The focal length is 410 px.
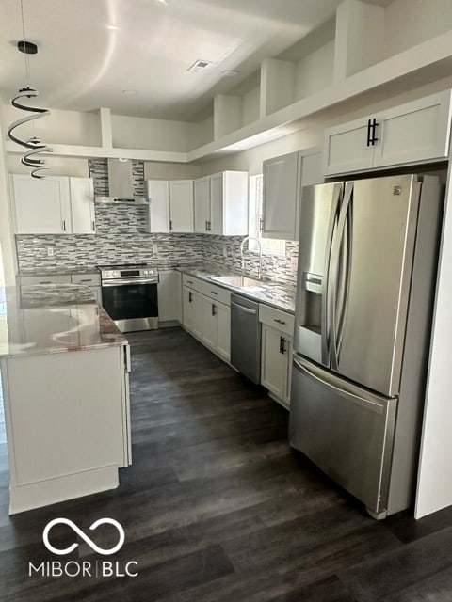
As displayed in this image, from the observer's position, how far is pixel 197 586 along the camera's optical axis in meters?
1.83

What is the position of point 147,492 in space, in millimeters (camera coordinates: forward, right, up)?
(2469, -474, -1154)

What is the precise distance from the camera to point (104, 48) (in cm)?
351

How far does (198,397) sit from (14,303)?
5.80 feet

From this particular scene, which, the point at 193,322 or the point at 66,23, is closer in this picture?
the point at 66,23

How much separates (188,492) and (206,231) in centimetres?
378

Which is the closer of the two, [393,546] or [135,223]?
[393,546]

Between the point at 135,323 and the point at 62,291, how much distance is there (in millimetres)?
2008

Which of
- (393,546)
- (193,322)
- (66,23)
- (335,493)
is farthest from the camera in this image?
(193,322)

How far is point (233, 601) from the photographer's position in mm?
1753

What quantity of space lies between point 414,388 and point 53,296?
3.00 metres

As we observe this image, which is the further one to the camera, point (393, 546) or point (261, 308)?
point (261, 308)

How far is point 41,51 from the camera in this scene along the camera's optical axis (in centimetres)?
358

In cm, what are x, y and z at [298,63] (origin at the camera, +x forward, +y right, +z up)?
(384, 68, 223)

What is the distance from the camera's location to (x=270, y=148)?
4.45m

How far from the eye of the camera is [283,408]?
11.7 feet

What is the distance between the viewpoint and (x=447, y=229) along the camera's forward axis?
2.01 m

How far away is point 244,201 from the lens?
16.4ft

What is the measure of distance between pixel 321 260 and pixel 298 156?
4.14ft

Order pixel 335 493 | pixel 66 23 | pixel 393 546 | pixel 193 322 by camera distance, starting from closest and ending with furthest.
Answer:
1. pixel 393 546
2. pixel 335 493
3. pixel 66 23
4. pixel 193 322

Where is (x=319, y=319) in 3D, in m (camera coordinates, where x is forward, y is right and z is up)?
(2.70, 0.62, -0.12)

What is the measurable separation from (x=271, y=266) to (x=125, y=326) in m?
2.44

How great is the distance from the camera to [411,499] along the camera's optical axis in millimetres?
2324
